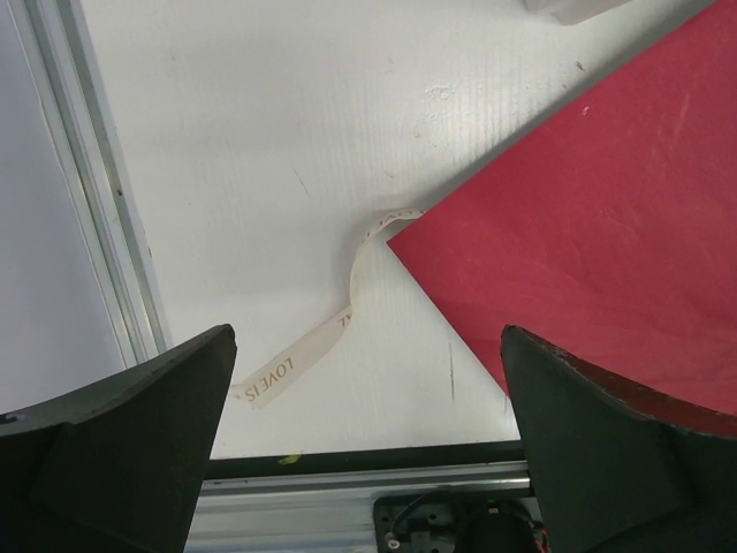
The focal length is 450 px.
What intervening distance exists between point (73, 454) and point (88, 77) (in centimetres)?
30.0

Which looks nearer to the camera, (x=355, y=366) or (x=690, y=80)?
(x=690, y=80)

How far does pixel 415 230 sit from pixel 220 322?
0.16 m

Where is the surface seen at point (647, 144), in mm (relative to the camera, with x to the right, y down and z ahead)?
(168, -84, 272)

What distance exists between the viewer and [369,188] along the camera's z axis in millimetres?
294

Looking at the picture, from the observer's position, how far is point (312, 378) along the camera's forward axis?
346mm

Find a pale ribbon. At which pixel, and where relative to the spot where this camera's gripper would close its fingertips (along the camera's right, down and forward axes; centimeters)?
(347, 311), offset (-1.5, 0.3, 17.3)

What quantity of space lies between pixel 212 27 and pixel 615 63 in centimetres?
23.9

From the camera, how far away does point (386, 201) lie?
29.7cm

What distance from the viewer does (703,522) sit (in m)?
0.06

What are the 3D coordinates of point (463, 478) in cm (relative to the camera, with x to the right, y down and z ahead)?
(7.8, 16.5, 38.1)

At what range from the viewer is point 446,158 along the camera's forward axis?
0.938ft

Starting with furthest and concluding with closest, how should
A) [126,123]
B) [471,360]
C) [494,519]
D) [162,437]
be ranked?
1. [494,519]
2. [471,360]
3. [126,123]
4. [162,437]

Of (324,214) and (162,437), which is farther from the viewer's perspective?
(324,214)

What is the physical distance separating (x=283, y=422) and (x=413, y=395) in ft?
0.35

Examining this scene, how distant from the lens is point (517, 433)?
0.36m

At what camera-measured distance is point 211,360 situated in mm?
128

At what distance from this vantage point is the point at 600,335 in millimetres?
316
